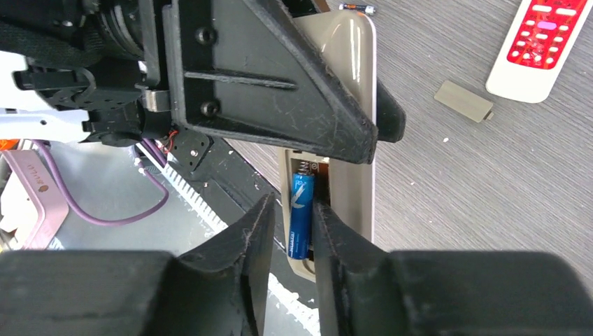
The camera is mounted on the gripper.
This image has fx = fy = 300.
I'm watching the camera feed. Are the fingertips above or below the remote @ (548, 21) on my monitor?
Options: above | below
below
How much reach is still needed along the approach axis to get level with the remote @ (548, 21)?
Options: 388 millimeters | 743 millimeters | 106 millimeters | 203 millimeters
203 millimeters
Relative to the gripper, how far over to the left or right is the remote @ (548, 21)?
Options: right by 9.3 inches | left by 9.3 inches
right by 9.3 inches
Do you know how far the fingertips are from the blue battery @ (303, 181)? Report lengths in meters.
0.016 meters
